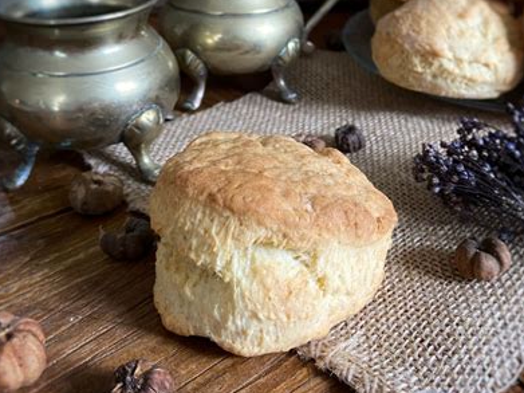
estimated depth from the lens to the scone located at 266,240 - 33cm
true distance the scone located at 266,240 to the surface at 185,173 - 3cm
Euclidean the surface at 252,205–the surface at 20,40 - 12cm
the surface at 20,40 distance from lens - 39cm
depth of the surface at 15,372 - 31cm
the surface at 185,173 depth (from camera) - 34cm
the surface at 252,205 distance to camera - 33cm
